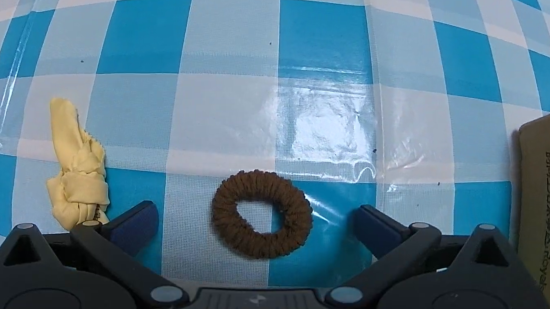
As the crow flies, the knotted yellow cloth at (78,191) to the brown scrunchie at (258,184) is 9.1cm.
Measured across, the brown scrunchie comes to 4.9cm.
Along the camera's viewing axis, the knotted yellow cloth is 13.1cm out.
